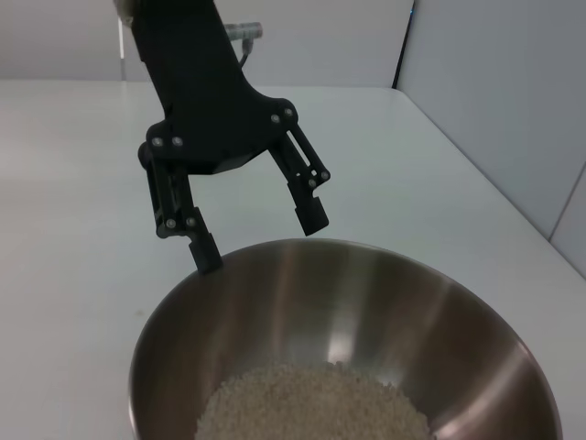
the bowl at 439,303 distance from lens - 0.365 metres
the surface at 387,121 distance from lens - 0.785 metres
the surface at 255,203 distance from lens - 0.570 metres
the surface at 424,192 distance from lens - 0.634 metres
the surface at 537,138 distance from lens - 0.598 metres
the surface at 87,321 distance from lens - 0.415 metres
